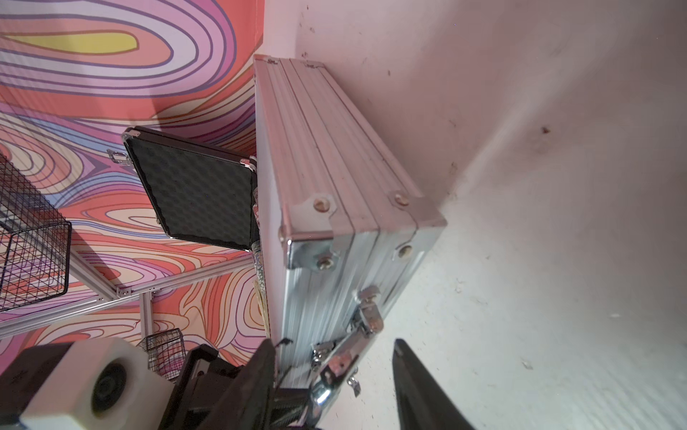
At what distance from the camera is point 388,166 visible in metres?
0.115

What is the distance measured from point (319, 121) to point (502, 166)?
97mm

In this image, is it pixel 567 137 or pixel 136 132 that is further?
pixel 136 132

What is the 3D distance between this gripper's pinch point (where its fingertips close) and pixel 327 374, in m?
0.022

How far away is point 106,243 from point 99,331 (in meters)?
0.323

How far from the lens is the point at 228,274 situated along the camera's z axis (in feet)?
3.201

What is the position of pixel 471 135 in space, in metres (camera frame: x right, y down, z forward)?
(0.072, -0.039, 0.126)

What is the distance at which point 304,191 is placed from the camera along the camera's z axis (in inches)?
3.68

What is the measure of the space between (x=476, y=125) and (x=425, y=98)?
0.121ft

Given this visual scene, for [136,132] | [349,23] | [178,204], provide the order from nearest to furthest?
[349,23]
[136,132]
[178,204]

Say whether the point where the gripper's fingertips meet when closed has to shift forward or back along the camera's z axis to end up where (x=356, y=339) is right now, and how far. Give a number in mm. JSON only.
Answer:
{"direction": "forward", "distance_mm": 20}

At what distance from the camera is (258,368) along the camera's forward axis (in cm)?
7.4

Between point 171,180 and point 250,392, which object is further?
point 171,180

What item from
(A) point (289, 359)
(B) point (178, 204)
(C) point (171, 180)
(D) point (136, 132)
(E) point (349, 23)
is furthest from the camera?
(B) point (178, 204)

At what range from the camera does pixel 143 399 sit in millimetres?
144

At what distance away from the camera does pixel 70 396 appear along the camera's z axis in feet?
0.343

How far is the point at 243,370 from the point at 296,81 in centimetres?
17.3

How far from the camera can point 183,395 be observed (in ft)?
0.529

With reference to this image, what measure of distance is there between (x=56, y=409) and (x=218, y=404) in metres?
0.102

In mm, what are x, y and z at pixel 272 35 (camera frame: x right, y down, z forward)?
(-88, -242, 349)

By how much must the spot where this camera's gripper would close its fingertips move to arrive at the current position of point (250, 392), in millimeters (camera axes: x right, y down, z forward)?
(-23, -6, -31)

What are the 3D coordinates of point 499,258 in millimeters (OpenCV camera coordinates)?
(85, 21, 123)

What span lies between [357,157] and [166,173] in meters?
0.462

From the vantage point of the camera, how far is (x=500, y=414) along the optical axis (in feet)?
0.447

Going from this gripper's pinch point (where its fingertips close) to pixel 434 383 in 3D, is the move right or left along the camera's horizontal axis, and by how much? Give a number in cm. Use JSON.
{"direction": "right", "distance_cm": 2.9}

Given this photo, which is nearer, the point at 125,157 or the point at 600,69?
the point at 600,69

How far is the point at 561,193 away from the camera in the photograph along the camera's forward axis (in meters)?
0.098
